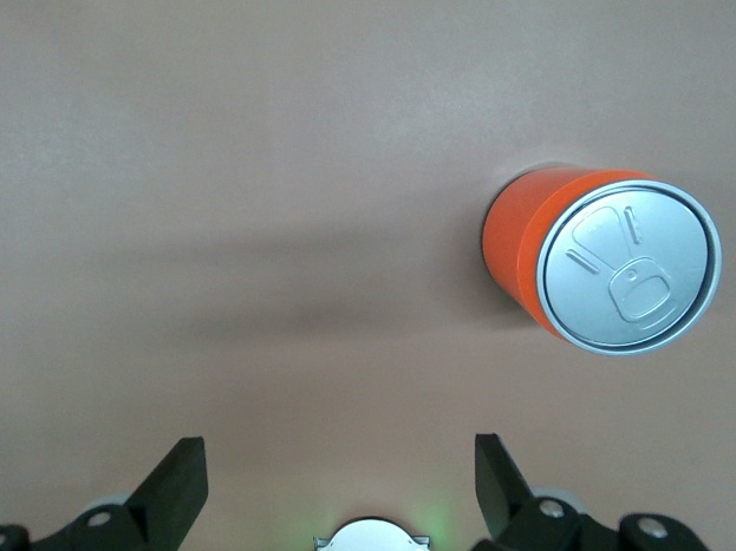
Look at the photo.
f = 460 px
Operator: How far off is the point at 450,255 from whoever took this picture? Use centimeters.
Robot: 61.4 centimeters
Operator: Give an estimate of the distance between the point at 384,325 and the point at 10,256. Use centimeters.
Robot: 53.2 centimeters
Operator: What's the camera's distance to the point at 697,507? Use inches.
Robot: 27.1 inches
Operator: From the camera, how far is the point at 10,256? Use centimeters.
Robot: 63.6 centimeters
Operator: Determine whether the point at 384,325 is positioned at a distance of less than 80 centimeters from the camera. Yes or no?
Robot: Yes
